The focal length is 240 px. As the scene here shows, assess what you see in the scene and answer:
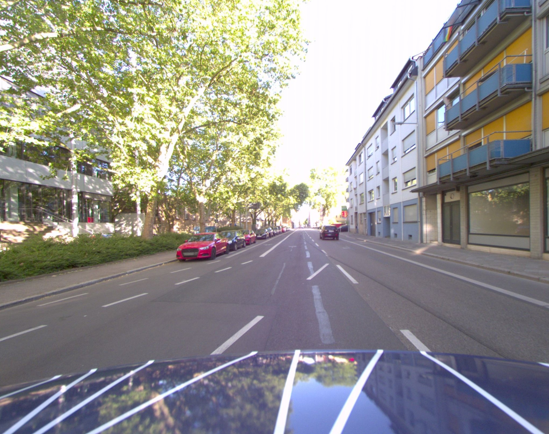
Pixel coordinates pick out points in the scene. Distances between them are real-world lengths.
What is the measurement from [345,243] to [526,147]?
13884mm

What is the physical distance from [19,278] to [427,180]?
20.5m

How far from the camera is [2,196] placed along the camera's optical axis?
69.5 feet

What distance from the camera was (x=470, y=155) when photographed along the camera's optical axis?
9687 millimetres

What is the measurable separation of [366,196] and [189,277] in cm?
2758

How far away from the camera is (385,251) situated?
48.8ft

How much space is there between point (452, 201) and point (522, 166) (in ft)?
17.9

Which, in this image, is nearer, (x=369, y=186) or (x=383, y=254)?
(x=383, y=254)

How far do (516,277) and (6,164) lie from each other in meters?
30.4

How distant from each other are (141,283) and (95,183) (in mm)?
24588

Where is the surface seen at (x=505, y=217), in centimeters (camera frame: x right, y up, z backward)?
(1216, -1, -1156)

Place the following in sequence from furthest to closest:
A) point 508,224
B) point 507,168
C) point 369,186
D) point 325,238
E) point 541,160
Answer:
point 369,186
point 325,238
point 508,224
point 507,168
point 541,160

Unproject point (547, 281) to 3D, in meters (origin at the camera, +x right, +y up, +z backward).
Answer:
(7.45, -1.76, -5.82)

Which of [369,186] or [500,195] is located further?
[369,186]

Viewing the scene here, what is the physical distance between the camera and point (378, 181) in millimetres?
26604

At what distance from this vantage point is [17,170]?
2086 cm

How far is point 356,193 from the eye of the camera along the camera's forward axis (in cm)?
3762

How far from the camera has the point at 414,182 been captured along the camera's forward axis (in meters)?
20.0

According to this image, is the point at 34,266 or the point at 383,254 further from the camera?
the point at 383,254

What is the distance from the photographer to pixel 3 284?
26.2 feet

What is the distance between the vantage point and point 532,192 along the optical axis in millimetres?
8193

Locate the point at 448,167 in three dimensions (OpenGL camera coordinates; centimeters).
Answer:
(862, 243, -1127)

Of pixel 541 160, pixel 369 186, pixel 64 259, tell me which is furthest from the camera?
pixel 369 186
